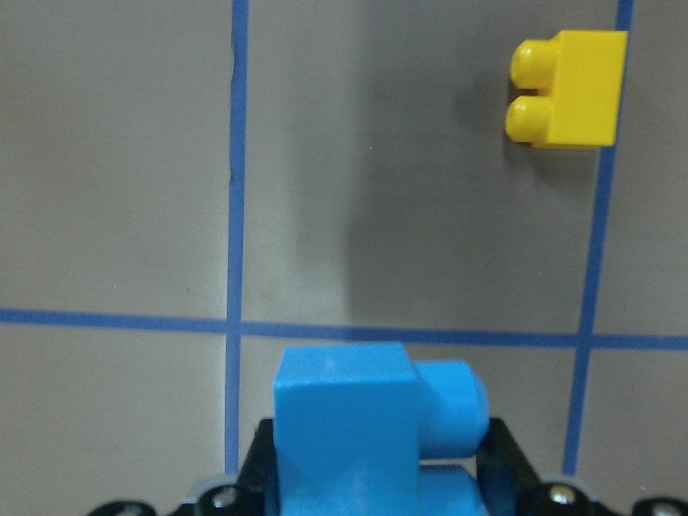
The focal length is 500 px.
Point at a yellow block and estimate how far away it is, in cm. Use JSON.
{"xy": [574, 69], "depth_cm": 28.3}
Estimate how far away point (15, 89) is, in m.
0.318
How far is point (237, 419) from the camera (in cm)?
34.7
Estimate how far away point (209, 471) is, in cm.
35.3
